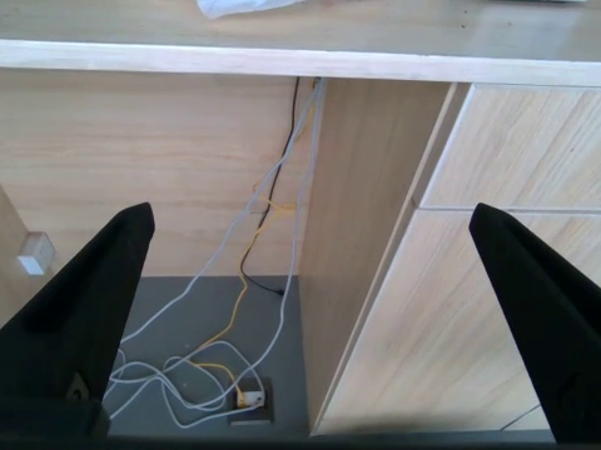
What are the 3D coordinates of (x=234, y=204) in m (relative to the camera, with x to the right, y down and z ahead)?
(-0.165, -0.049, 1.026)

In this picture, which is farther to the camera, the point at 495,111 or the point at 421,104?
the point at 421,104

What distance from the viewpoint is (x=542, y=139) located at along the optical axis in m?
0.36

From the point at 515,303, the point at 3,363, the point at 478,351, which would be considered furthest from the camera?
the point at 478,351

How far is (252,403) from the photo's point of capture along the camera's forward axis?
1.02 m

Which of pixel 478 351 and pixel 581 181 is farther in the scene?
pixel 478 351

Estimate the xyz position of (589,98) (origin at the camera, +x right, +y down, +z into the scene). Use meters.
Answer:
(0.222, -0.098, 0.328)

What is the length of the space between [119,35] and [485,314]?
54.0cm

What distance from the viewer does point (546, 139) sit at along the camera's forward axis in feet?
1.18

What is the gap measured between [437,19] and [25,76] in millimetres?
770

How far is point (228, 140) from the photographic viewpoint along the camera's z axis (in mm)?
888

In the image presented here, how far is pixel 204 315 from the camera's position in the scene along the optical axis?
1.15 metres

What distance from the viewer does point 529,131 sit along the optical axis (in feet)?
1.15

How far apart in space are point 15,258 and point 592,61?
1.17m

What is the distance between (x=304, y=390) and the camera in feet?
3.46

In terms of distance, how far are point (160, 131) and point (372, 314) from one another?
1.950 feet

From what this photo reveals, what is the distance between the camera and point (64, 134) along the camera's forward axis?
85.5 cm

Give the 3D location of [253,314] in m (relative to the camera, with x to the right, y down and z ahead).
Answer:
(-0.134, 0.256, 1.160)

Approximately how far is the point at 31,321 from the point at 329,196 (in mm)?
697

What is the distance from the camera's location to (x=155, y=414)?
38.97 inches

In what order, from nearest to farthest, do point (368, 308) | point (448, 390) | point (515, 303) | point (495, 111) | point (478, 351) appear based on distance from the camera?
1. point (515, 303)
2. point (495, 111)
3. point (368, 308)
4. point (478, 351)
5. point (448, 390)

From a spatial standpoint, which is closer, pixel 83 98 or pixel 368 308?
pixel 368 308

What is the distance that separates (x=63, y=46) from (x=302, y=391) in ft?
3.17
